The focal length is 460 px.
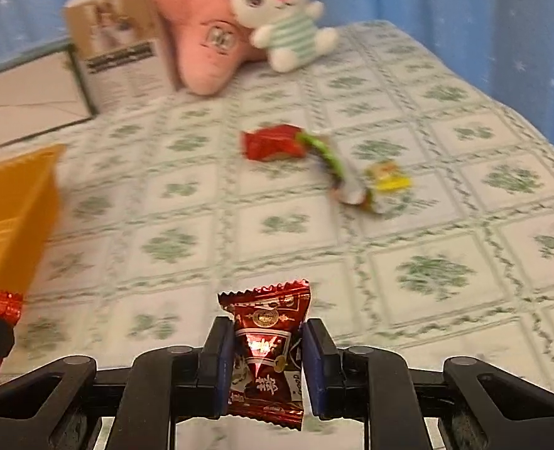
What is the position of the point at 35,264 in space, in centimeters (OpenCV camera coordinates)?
(-22.9, 3.9, 40.5)

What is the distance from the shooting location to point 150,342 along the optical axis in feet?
1.035

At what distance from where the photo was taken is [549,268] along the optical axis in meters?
0.287

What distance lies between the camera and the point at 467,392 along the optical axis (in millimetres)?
75

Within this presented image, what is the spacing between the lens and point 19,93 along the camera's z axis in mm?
642

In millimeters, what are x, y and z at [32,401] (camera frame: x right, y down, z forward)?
(-46, 34, 76)

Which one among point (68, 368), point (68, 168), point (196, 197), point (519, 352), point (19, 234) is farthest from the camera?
point (68, 168)

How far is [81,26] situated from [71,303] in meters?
0.455

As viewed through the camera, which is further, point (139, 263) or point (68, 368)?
point (139, 263)

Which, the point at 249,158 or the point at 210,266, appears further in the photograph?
the point at 249,158

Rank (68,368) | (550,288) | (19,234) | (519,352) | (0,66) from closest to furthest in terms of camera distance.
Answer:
(68,368), (519,352), (550,288), (19,234), (0,66)

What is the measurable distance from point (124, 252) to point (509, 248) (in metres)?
0.318

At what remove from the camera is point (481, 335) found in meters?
0.263

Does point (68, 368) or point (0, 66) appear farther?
point (0, 66)

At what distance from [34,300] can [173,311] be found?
14.5 centimetres

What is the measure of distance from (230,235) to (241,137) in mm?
130

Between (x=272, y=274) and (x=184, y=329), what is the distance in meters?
0.075

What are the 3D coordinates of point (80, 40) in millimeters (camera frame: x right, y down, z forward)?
(-295, -277, 625)

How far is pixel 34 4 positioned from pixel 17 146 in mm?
463

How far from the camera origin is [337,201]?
0.399 m

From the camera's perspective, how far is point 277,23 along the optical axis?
612mm

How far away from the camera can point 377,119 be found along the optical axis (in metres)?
0.488

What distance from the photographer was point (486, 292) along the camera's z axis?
0.944 feet
